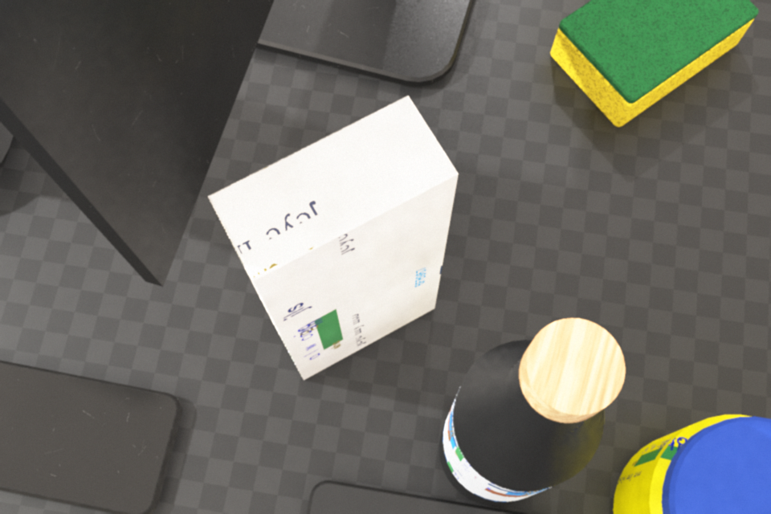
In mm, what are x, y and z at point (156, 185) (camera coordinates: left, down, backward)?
(89, -28, -339)

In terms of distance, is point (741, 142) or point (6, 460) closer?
point (6, 460)

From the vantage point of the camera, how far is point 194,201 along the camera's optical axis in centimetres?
38.8

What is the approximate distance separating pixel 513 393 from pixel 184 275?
278 mm

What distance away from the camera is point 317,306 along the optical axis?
386 mm

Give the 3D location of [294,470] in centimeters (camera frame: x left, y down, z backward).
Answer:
(5.0, 11.8, -48.4)

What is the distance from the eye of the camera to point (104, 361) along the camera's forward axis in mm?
504

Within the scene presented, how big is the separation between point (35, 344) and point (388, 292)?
0.221m

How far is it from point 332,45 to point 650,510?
33.4 cm

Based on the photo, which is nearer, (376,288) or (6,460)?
(376,288)

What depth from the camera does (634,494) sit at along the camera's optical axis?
1.421 ft

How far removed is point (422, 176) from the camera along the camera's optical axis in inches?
12.95

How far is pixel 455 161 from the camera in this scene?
54.3cm

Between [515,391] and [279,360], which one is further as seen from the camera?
[279,360]

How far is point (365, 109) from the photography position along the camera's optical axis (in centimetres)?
55.5

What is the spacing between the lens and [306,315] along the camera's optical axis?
0.389 metres

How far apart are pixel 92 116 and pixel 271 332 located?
0.254 metres
